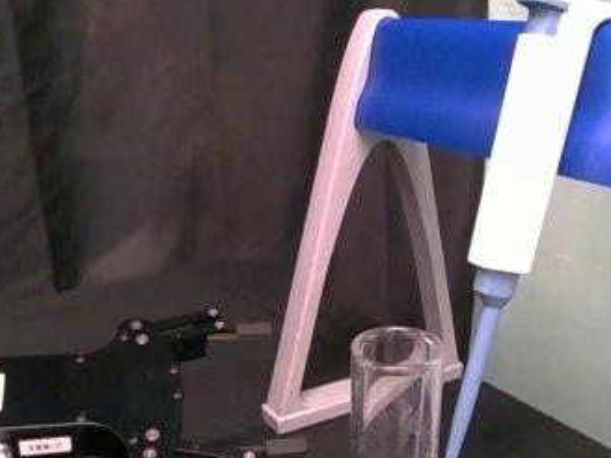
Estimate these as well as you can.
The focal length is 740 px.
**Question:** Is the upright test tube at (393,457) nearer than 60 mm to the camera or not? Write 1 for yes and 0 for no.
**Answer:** 0

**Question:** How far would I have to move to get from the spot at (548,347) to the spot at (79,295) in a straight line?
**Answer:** 572 mm

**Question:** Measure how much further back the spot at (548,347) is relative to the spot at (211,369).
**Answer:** 329 mm

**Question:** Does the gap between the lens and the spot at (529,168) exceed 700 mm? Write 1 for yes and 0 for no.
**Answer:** 0

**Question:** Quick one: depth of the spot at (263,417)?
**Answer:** 516 mm

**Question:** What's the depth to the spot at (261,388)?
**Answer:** 559 mm

